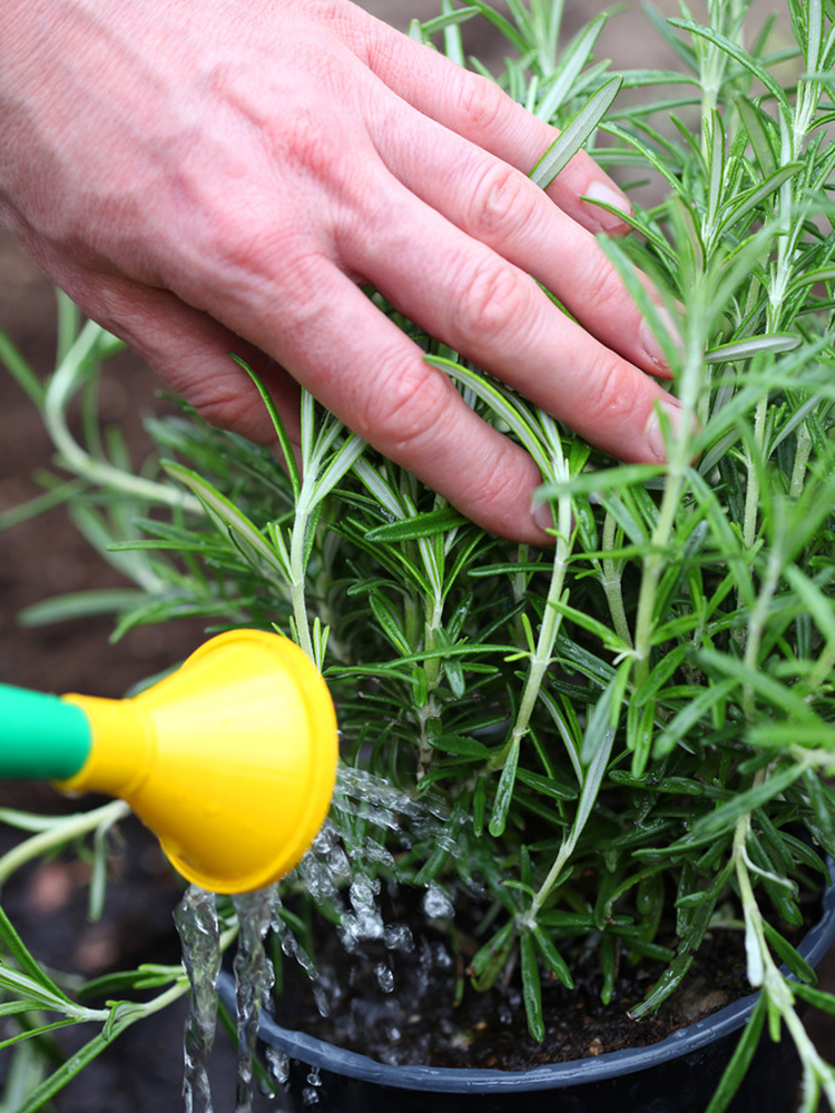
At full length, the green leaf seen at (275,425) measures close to 0.04 metres.
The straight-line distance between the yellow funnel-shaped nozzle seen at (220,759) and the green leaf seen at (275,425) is 0.08 metres.
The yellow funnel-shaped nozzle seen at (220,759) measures 0.06 metres across.
